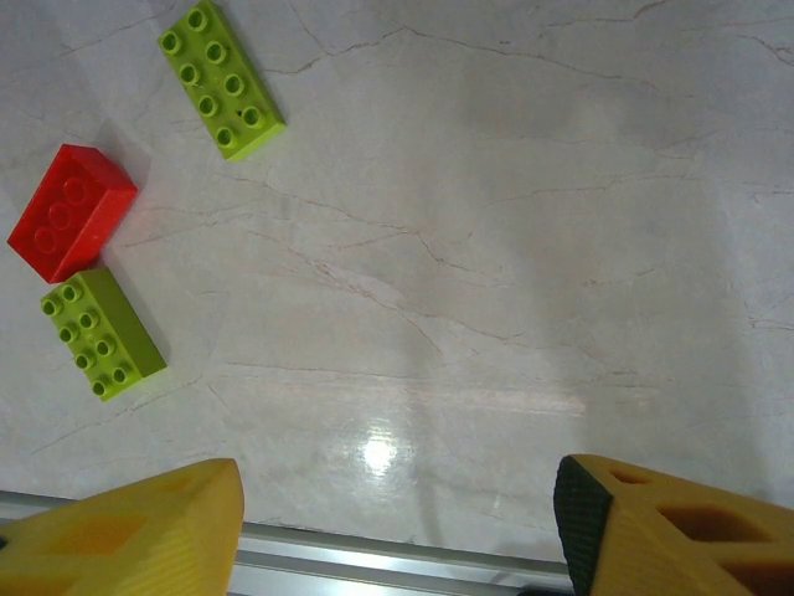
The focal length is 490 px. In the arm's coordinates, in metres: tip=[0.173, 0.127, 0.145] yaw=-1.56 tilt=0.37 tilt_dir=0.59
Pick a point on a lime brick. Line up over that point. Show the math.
Lime brick: at (214, 68)
Spot straight below the gripper: (458, 330)
Offset right in the image ~ -0.108 m
Offset up in the image ~ 0.119 m
Image right, in the arm's axes = (cos(yaw), sin(yaw)) = (cos(-1.56), sin(-1.56)) = (0.011, -1.000)
Image up, in the arm's axes = (-sin(yaw), cos(yaw)) = (1.000, 0.011)
Move = offset right * image right + offset up * image up = -0.108 * (0.011, -1.000) + 0.119 * (1.000, 0.011) = (0.118, 0.109) m
New position = tip + move = (0.173, 0.127) + (0.118, 0.109) = (0.291, 0.236) m
Distance to move = sqrt(0.118**2 + 0.109**2) = 0.161 m
Lined up before moving (within 0.02 m)? 0.161 >= 0.02, so no
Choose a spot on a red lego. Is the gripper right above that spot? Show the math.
Red lego: at (83, 195)
Spot straight below the gripper: (458, 330)
Offset right in the image ~ -0.174 m
Offset up in the image ~ 0.065 m
Image right, in the arm's axes = (cos(yaw), sin(yaw)) = (cos(-1.56), sin(-1.56)) = (0.011, -1.000)
Image up, in the arm's axes = (-sin(yaw), cos(yaw)) = (1.000, 0.011)
Move = offset right * image right + offset up * image up = -0.174 * (0.011, -1.000) + 0.065 * (1.000, 0.011) = (0.063, 0.175) m
New position = tip + move = (0.173, 0.127) + (0.063, 0.175) = (0.236, 0.302) m
Distance to move = sqrt(0.063**2 + 0.175**2) = 0.186 m
Lined up (within 0.02 m)? 0.186 >= 0.02, so no
